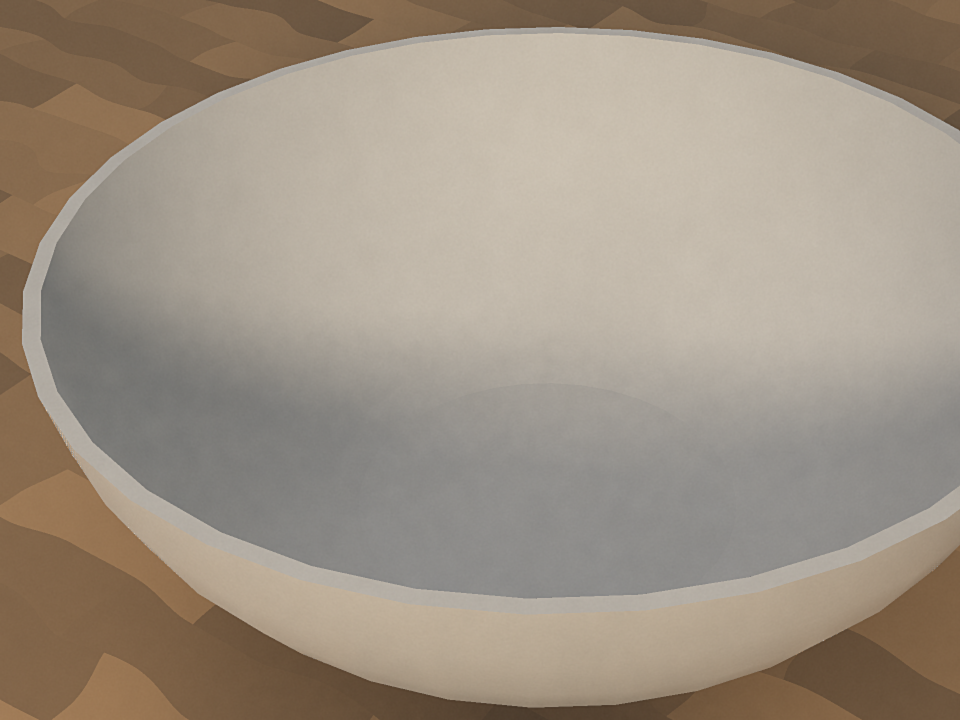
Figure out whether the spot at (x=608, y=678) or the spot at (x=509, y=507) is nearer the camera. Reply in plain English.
The spot at (x=608, y=678) is the nearer one.
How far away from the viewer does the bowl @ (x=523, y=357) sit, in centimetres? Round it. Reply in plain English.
I'd estimate 36 centimeters.
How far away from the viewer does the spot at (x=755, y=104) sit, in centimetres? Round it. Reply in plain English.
36 centimeters from the camera.
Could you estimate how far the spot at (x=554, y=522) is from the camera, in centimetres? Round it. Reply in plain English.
The depth is 32 centimeters.
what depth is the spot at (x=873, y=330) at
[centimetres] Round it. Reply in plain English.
That's 34 centimeters.
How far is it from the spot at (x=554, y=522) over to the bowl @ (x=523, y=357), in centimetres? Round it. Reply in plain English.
That's roughly 5 centimeters.
